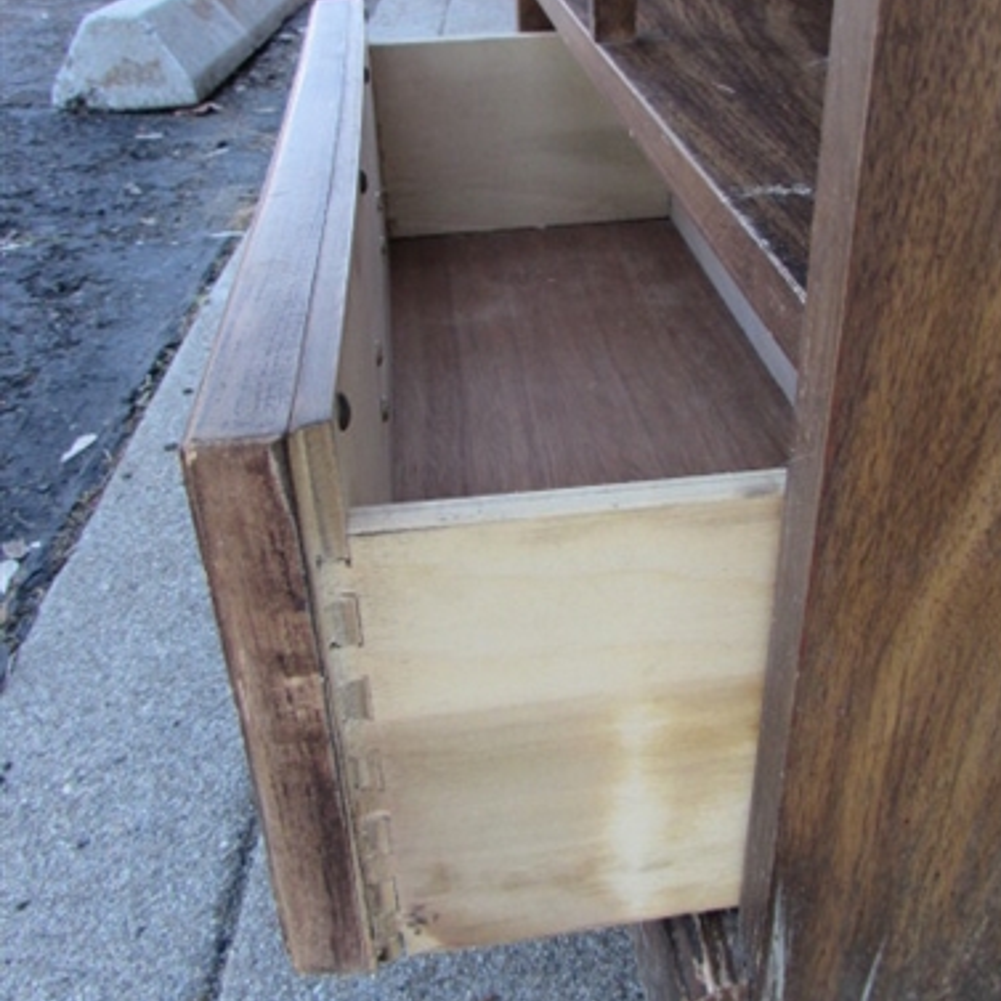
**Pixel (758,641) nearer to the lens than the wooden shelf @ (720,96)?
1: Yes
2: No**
1

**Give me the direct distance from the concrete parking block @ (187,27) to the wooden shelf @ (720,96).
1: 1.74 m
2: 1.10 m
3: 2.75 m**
3

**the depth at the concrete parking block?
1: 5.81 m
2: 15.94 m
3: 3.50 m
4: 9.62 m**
3

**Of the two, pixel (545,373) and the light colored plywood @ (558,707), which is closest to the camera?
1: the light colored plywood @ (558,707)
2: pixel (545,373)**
1

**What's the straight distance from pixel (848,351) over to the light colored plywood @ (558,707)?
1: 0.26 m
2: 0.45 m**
1

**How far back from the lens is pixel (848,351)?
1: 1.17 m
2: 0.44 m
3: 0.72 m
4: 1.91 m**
3

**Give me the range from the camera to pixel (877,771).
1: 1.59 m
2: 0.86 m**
2

